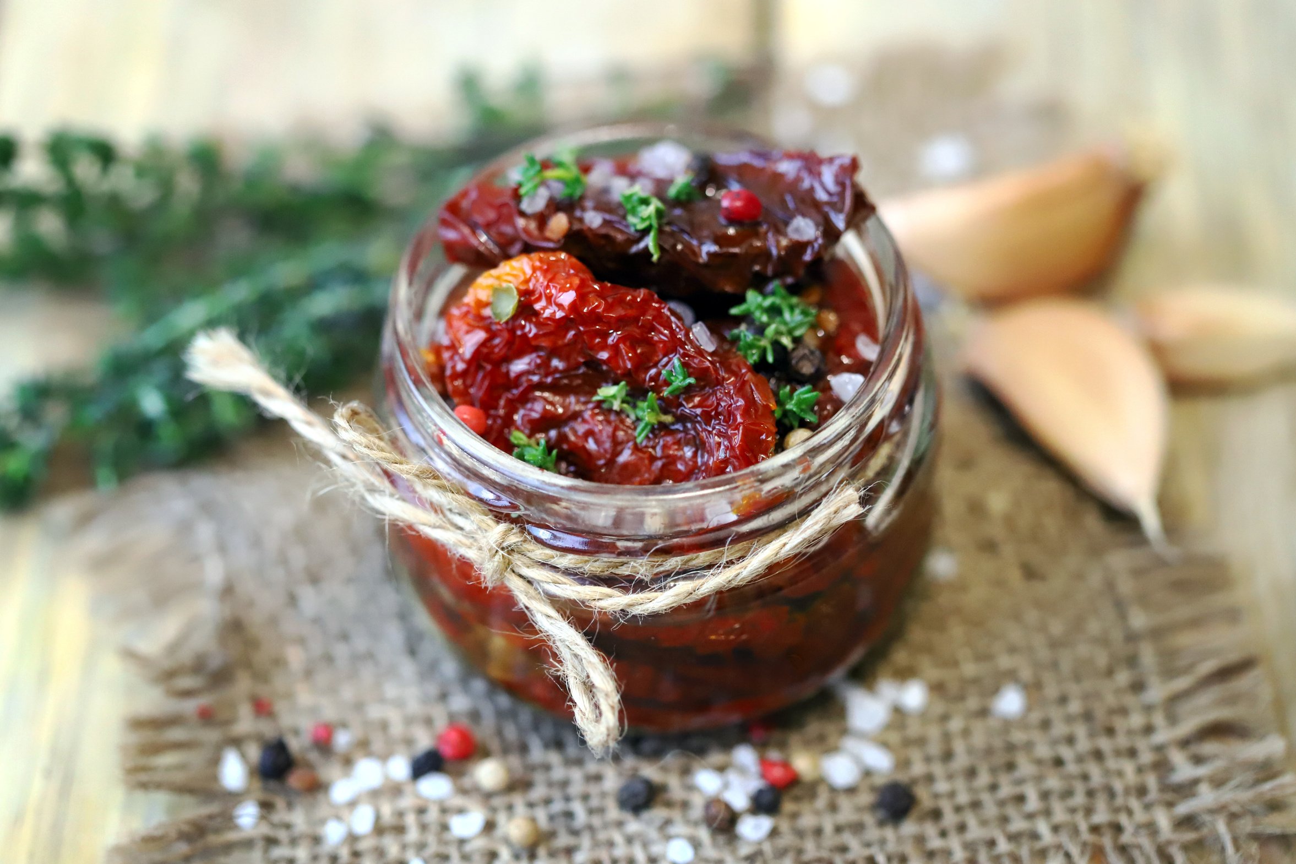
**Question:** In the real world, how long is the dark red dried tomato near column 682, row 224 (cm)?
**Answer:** I'd put the dark red dried tomato near column 682, row 224 at 5.2 centimetres.

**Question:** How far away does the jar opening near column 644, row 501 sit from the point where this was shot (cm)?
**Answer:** The camera is 19.2 centimetres from the jar opening near column 644, row 501.

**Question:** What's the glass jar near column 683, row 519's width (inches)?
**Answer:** The glass jar near column 683, row 519: about 2.5 inches.

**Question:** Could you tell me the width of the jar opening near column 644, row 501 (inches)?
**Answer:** Probably around 2.3 inches.

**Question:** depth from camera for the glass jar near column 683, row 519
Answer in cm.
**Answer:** 19.5 centimetres, roughly.

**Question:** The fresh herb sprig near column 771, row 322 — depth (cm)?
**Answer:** Around 20.4 centimetres.

